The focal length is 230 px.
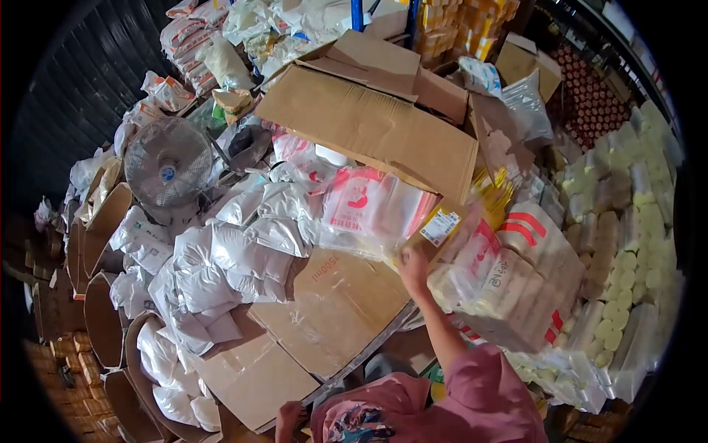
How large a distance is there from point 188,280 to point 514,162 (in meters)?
1.63

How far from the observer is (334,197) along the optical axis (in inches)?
30.20

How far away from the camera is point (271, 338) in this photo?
75.9 cm

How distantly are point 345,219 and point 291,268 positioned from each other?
297 mm

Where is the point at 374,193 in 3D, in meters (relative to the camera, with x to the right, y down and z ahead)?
(0.098, -0.082, 0.751)

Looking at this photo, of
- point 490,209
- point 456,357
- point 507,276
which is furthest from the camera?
point 490,209

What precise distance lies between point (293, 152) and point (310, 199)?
297 millimetres

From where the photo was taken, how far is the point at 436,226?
65.1 centimetres

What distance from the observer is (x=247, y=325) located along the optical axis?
77.6 cm

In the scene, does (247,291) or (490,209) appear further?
(490,209)

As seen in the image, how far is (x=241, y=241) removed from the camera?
29.02 inches

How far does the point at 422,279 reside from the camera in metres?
0.51

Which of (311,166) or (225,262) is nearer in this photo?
(225,262)

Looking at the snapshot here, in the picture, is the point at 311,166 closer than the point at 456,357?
No

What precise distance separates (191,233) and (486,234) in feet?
3.73

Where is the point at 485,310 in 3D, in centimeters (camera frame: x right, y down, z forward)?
(51.8, 34.1, 67.2)

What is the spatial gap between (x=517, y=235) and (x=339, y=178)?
75.5 centimetres

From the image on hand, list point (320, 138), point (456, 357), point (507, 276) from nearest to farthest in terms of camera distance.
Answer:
point (456, 357) → point (320, 138) → point (507, 276)

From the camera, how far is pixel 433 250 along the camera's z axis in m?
0.63

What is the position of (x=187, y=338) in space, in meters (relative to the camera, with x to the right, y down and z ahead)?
(-0.616, 0.472, 0.637)

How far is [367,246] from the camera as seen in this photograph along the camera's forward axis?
713 millimetres

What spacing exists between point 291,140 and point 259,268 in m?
0.56

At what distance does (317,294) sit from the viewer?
0.81 metres
